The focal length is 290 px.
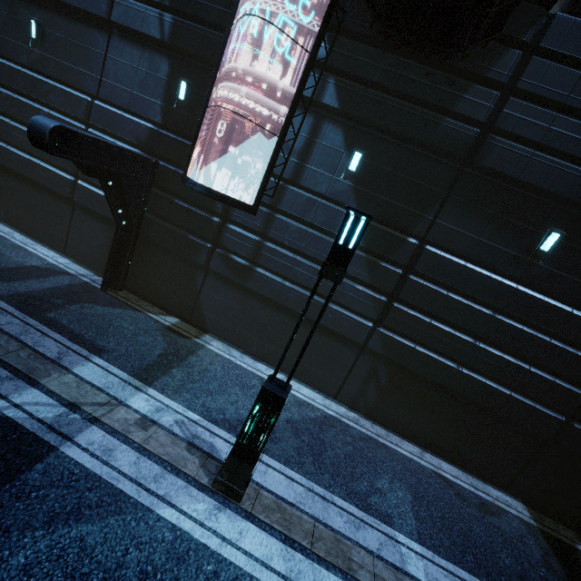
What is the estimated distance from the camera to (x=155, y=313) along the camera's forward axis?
10.5 meters

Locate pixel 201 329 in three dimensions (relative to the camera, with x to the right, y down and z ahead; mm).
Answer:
(-3335, 1439, 10836)

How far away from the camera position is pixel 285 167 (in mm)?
8828

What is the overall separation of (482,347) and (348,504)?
18.7 feet

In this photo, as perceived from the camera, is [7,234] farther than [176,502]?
Yes

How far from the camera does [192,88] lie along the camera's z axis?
30.6 feet

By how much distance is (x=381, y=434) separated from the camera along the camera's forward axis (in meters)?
9.43

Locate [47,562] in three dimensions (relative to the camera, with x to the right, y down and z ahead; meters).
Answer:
(-3.19, 3.57, 3.81)

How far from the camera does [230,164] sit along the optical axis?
9.28 metres

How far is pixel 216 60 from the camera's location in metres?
8.80

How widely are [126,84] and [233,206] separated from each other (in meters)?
6.03

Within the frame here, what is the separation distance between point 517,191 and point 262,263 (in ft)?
24.5

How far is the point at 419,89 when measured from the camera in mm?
7742

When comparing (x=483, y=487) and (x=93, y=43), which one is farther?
(x=93, y=43)

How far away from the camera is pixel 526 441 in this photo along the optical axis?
8898 mm

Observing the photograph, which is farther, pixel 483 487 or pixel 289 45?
pixel 483 487

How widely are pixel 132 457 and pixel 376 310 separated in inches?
281

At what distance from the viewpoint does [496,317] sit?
326 inches

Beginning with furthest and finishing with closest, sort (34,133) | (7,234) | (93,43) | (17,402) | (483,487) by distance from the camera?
(7,234) → (93,43) → (483,487) → (34,133) → (17,402)

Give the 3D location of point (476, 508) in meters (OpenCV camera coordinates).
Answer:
(5.15, 6.05, 8.05)

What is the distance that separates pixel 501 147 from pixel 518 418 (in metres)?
7.70

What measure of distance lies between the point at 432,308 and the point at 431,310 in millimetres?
87

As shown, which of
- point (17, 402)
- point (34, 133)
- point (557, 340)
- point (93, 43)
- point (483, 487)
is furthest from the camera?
point (93, 43)
